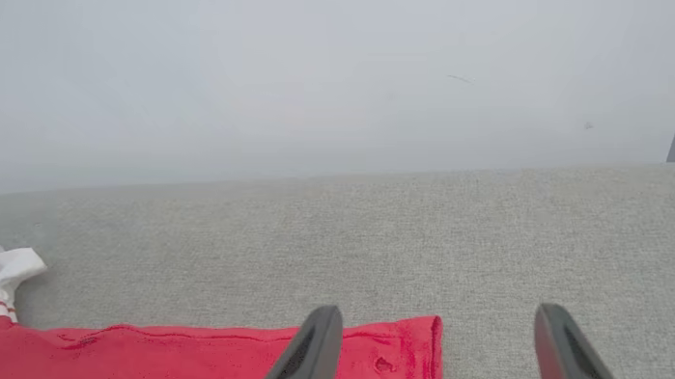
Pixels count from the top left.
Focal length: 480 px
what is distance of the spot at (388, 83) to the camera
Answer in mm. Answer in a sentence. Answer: The spot at (388, 83) is at a depth of 549mm.
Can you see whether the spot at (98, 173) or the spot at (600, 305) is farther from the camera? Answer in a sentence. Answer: Depth comparison of the spot at (98, 173) and the spot at (600, 305): the farther is the spot at (98, 173).
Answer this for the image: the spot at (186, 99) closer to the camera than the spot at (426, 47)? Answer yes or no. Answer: no
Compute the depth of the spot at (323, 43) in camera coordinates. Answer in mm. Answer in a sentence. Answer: The z-distance from the camera to the spot at (323, 43) is 536mm.
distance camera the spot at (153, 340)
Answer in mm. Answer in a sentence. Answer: Relative to the camera, the spot at (153, 340) sits at a depth of 313mm.
